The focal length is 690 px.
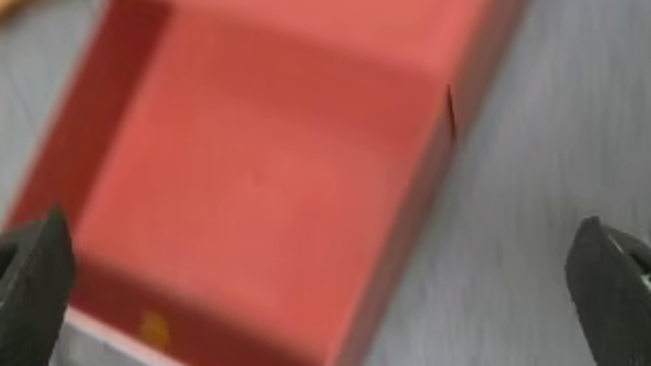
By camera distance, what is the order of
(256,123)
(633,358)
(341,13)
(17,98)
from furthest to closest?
1. (17,98)
2. (256,123)
3. (341,13)
4. (633,358)

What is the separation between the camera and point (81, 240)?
40.6 cm

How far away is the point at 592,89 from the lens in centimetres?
36.7

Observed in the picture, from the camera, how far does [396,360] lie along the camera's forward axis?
13.40 inches

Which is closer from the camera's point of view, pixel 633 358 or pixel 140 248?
pixel 633 358

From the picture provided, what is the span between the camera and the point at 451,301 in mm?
345

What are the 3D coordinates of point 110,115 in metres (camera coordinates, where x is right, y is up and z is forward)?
(-0.127, 0.040, 0.405)

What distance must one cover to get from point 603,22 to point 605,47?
15 mm

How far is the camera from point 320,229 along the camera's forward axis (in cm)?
37.3

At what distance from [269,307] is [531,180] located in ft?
0.490

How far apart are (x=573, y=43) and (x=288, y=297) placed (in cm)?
19.9

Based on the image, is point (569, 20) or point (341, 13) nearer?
point (341, 13)

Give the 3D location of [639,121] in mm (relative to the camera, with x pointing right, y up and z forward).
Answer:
(153, 29, 356)

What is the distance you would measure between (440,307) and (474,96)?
10.7 centimetres

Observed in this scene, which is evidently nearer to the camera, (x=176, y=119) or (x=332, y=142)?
(x=332, y=142)

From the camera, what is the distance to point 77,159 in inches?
15.33

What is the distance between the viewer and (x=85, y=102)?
1.257 feet

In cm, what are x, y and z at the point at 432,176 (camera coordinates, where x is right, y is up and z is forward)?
(5.1, 0.2, 34.5)

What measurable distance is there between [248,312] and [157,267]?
0.063 m

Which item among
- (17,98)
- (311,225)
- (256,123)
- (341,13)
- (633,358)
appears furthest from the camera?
(17,98)

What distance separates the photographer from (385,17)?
319 millimetres

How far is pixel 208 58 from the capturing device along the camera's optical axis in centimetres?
42.7

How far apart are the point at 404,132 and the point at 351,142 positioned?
2.9 centimetres
